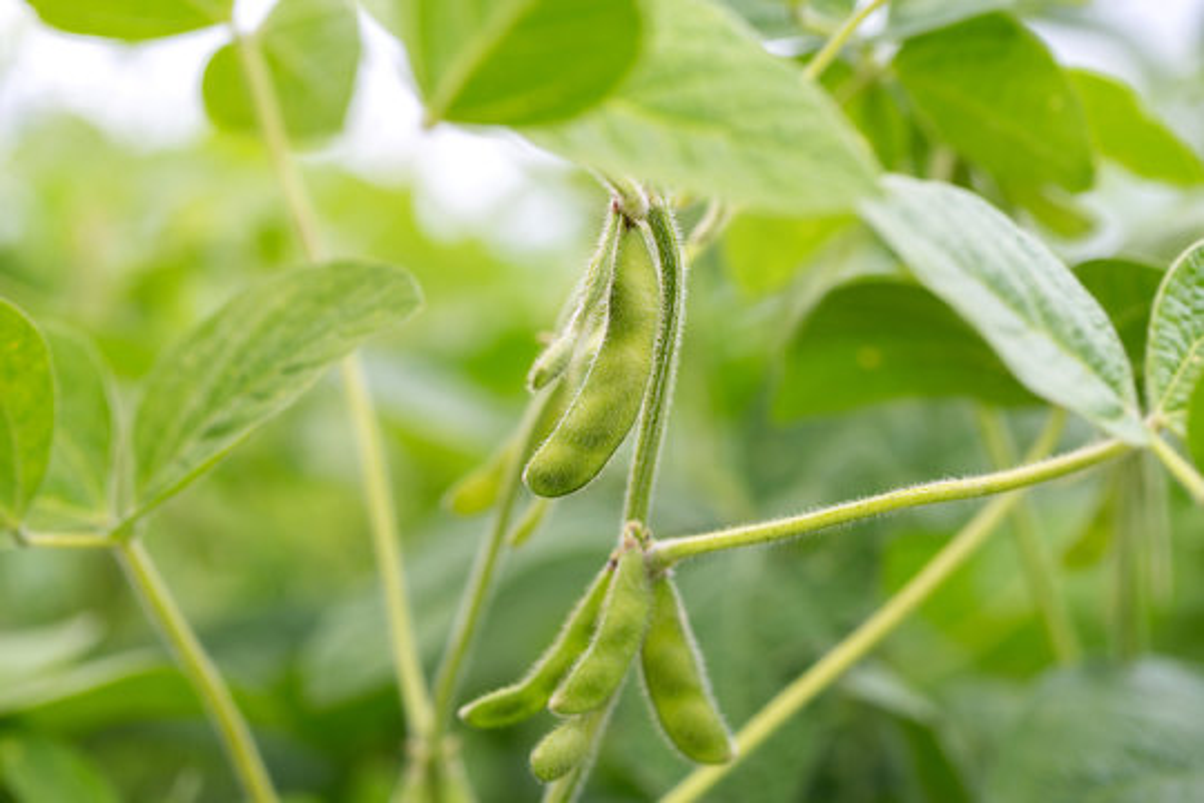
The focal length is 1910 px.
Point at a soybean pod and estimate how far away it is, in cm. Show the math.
Position in the image: (605, 380)
Opposite edges: (558, 496), (652, 257)
Size in the image = √((652 − 558)² + (496 − 257)²) = 257 px
Physical size ≈ 4.1 cm
Depth = focal length × physical size ÷ size in the image = 1910 × 4.1 ÷ 257 = 30.5 cm
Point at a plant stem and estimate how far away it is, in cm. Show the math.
Position in the image: (886, 502)
Opposite edges: (649, 556), (1131, 449)
Size in the image = √((1131 − 649)² + (556 − 449)²) = 494 px
Physical size ≈ 8.2 cm
Depth = focal length × physical size ÷ size in the image = 1910 × 8.2 ÷ 494 = 31.7 cm
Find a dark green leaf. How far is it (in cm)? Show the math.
Position in the image: (257, 364)
Opposite edges: (137, 456), (391, 266)
Size in the image = √((391 − 137)² + (456 − 266)²) = 317 px
Physical size ≈ 6.1 cm
Depth = focal length × physical size ÷ size in the image = 1910 × 6.1 ÷ 317 = 36.8 cm
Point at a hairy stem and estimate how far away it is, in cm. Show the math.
Position in the image: (355, 400)
Opposite edges: (248, 39), (429, 721)
Size in the image = √((429 − 248)² + (721 − 39)²) = 706 px
Physical size ≈ 16.5 cm
Depth = focal length × physical size ÷ size in the image = 1910 × 16.5 ÷ 706 = 44.6 cm
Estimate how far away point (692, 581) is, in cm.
57.0
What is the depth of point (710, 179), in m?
0.27
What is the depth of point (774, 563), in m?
0.58
